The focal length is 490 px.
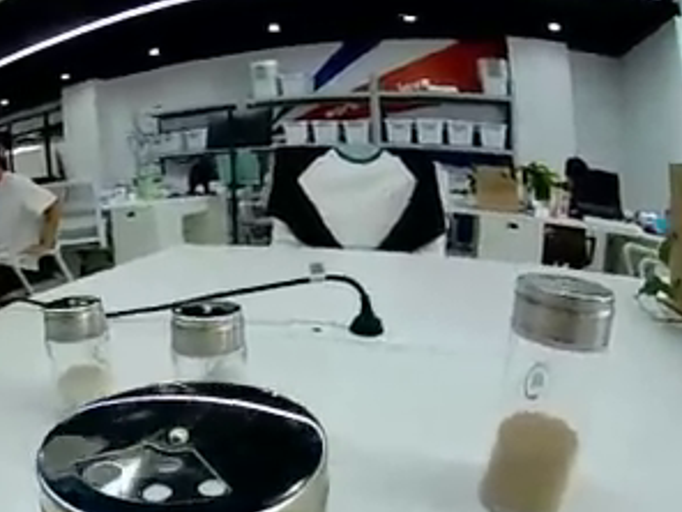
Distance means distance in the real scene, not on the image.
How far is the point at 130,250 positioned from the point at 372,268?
2815mm

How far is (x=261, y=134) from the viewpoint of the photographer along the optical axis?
12.558 feet

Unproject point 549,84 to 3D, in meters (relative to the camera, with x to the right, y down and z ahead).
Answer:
(2.271, -1.819, 4.544)

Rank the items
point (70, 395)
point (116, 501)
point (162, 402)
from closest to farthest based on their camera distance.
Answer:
point (116, 501) → point (162, 402) → point (70, 395)

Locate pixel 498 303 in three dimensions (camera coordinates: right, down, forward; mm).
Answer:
(234, 59, 686)

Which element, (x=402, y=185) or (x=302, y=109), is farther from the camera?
(x=302, y=109)

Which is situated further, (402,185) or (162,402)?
(402,185)

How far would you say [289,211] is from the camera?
4.197ft

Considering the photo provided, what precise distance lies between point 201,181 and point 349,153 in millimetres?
4718

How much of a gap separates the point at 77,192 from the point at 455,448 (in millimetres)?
3583

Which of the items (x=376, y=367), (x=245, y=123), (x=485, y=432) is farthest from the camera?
(x=245, y=123)

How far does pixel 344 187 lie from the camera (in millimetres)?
1311

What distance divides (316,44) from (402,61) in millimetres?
988

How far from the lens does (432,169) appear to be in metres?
1.327

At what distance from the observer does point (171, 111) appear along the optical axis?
5.599 metres

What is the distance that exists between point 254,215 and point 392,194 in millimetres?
3944

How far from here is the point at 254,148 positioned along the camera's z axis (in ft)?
12.642

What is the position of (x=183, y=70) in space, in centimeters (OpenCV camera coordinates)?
(-180.7, -240.3, 560.7)

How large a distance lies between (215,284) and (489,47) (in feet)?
16.803

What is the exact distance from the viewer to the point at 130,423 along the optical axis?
0.271ft

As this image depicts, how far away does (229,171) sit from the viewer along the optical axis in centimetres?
383.2

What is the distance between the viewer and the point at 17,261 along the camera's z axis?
1.975 metres

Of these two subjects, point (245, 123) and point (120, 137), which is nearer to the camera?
point (245, 123)
